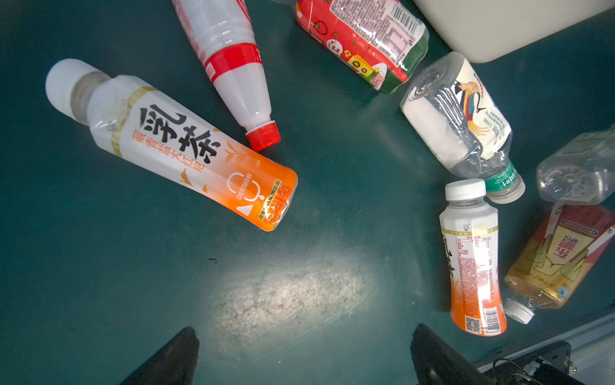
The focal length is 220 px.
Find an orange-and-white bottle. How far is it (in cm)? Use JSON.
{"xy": [468, 219], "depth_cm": 25.5}
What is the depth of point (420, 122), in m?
0.246
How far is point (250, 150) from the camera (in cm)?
18.5
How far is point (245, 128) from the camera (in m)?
0.202
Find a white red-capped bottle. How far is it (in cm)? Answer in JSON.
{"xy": [216, 23], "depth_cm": 16.0}
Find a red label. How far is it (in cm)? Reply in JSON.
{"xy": [238, 55], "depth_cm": 17.1}
